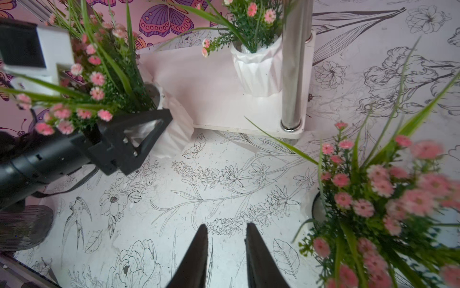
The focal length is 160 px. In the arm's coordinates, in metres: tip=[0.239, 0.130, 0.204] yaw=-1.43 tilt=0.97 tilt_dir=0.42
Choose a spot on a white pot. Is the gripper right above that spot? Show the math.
White pot: at (257, 66)
Going straight down, the gripper lands at: (272, 229)
Offset right in the picture ≈ 0.021 m (measured in the arm's xy plane; from this camera angle, the point appears left of the landing spot)
Offset up in the picture ≈ 0.190 m
Picture right, in the arm's axes = (cos(yaw), sin(yaw)) = (cos(-1.43), sin(-1.43)) = (0.140, -0.990)
Picture up, in the arm's axes = (-sin(yaw), cos(yaw)) = (0.990, 0.140)
Move = offset right × picture right + offset up × picture up = 0.021 × (0.140, -0.990) + 0.190 × (0.990, 0.140) = (0.191, 0.006) m
Target = tip + move = (0.239, 0.130) + (0.191, 0.006) = (0.430, 0.136) m
Length of the move = √(0.191² + 0.006²) = 0.191 m
Lined up (within 0.02 m)? 0.191 ≥ 0.02, so no
